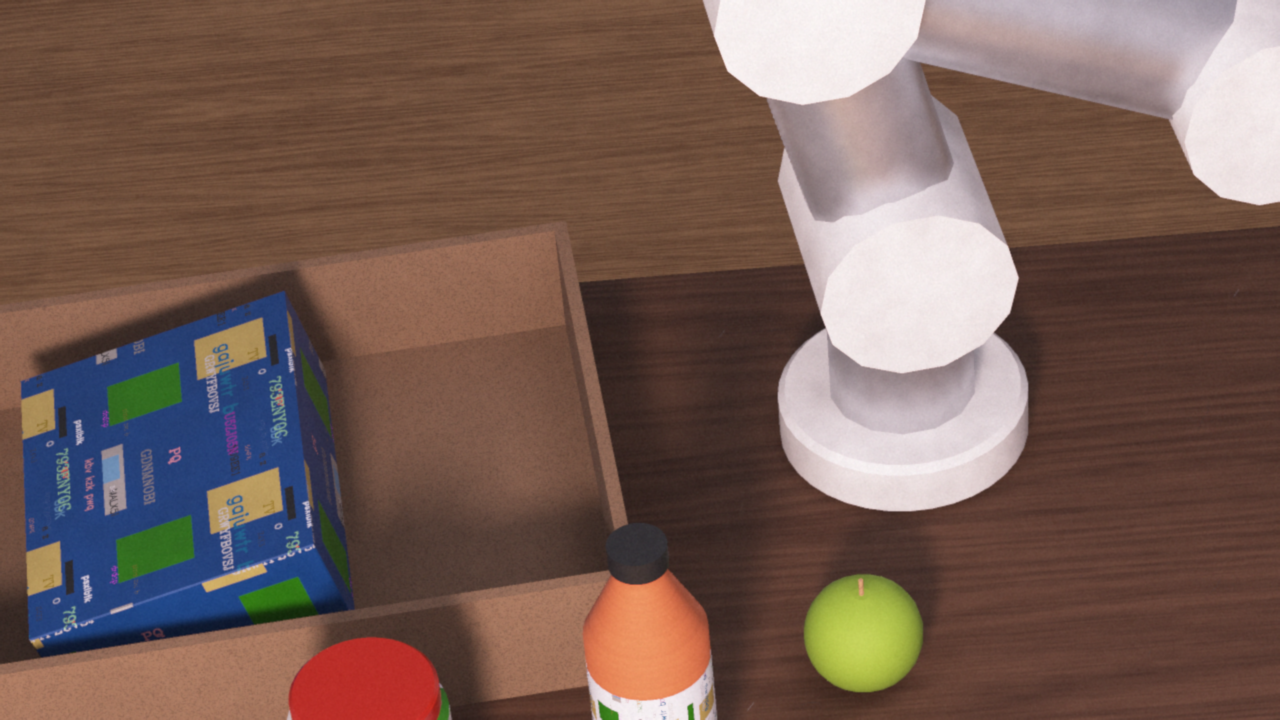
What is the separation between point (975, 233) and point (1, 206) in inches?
75.00

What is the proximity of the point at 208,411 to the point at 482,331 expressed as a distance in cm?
22.1

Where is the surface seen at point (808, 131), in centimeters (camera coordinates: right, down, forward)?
(8.7, -11.9, 201.7)

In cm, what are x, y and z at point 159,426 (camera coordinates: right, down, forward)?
(-26.4, 3.6, 213.3)

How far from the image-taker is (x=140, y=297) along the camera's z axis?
223.7cm

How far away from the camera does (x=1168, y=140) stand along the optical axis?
146.25 inches

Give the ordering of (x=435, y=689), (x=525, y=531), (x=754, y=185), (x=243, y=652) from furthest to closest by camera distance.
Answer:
(x=754, y=185) > (x=525, y=531) > (x=243, y=652) > (x=435, y=689)

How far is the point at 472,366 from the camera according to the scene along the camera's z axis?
2.27 metres

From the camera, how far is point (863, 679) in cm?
202.9

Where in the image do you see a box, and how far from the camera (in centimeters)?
(183, 486), 209.1 centimeters

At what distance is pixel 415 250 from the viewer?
2.25 metres

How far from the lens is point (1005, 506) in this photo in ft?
7.08

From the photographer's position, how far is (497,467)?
220.7cm

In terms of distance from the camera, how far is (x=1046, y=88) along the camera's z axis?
204.3cm

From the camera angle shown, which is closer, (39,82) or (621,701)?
(621,701)

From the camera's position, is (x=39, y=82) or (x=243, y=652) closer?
(x=243, y=652)

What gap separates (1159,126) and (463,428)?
163.5cm

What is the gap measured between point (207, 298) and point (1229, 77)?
60.7cm
